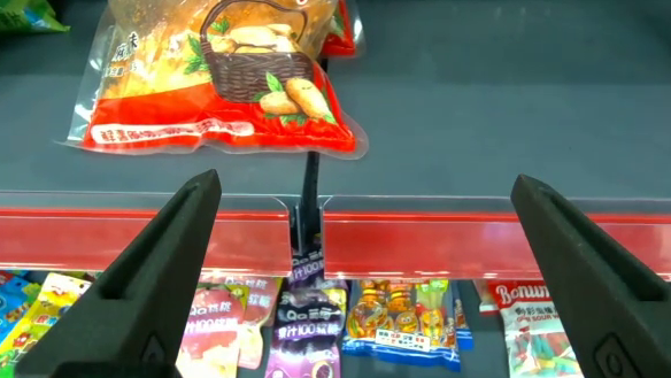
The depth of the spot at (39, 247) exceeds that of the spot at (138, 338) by 160 mm.
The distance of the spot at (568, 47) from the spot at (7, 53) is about 506 mm.
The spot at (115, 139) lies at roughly 253 mm from the camera.
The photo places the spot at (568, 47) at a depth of 333 mm.
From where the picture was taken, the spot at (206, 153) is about 250 mm away.
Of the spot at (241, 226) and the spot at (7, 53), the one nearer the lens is the spot at (241, 226).
